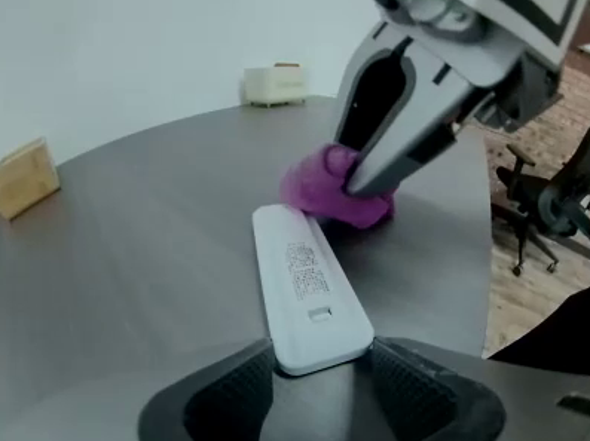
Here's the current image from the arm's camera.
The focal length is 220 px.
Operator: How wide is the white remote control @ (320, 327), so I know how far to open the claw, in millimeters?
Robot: Around 41 millimeters, I'd say.
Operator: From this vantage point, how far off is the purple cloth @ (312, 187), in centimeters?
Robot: 14.6 centimeters, roughly.
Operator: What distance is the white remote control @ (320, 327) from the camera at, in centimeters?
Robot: About 9.7 centimeters.
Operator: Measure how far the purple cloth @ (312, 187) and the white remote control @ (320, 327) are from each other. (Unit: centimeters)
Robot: Just about 8.8 centimeters.
